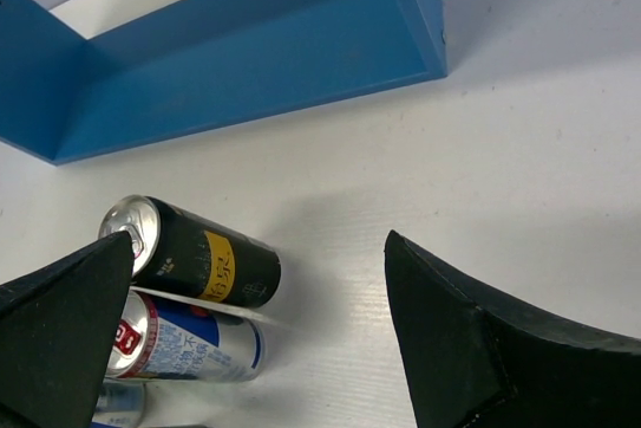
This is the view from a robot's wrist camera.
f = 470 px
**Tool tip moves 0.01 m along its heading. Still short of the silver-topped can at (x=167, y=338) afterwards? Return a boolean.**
true

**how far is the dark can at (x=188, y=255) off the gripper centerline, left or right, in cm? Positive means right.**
-5

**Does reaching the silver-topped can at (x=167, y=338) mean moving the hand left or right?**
left

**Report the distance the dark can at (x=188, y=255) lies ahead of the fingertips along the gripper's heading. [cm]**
7

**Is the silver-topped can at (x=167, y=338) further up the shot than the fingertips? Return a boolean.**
false

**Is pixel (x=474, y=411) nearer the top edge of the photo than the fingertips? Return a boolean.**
false

